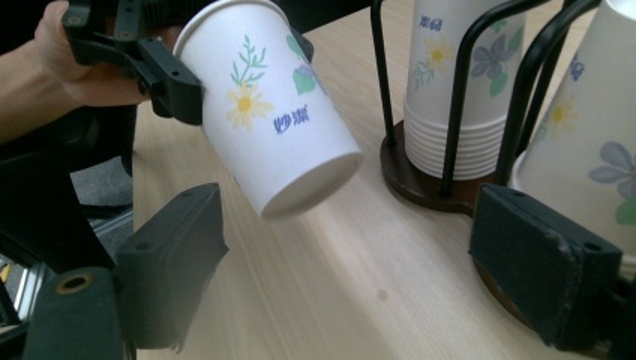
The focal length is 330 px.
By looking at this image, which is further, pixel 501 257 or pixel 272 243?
pixel 272 243

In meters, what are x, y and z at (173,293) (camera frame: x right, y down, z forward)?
(-0.029, 0.023, 0.065)

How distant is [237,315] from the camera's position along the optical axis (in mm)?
205

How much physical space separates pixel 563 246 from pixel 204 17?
5.61 inches

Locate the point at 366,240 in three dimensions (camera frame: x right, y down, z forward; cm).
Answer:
(3.4, 4.2, 22.2)

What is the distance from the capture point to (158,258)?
0.202 feet

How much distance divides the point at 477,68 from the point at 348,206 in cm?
12.5

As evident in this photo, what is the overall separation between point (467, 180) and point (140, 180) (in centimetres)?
29.9

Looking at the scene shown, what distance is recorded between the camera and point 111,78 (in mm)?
232

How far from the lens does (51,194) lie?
0.362 meters

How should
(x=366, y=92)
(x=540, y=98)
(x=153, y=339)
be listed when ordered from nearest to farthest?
(x=153, y=339)
(x=540, y=98)
(x=366, y=92)

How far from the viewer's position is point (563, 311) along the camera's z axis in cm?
6.5

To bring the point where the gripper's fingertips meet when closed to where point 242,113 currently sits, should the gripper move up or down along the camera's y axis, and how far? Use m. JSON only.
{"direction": "up", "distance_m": 0.032}

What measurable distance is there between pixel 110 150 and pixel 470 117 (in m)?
1.457

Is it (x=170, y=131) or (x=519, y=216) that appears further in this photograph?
(x=170, y=131)

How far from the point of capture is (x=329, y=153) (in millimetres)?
124

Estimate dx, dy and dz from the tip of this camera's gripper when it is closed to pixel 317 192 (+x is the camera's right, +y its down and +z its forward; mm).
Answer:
(-9, -1, 32)

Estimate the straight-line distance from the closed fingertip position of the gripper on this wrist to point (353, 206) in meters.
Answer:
0.134

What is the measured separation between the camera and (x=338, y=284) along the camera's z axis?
0.205m

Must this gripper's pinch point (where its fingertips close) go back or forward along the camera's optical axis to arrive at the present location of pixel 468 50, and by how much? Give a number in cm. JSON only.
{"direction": "forward", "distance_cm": 3.4}

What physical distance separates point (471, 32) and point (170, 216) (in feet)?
0.464

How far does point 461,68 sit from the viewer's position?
15.3cm

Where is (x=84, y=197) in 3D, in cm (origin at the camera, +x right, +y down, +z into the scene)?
(-97.3, 7.5, 135.3)

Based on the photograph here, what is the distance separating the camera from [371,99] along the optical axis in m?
0.335

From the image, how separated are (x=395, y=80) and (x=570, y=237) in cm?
31.3

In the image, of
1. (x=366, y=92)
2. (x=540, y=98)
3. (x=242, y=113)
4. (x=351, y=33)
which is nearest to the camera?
(x=242, y=113)

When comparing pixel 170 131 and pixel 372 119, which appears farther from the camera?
pixel 170 131
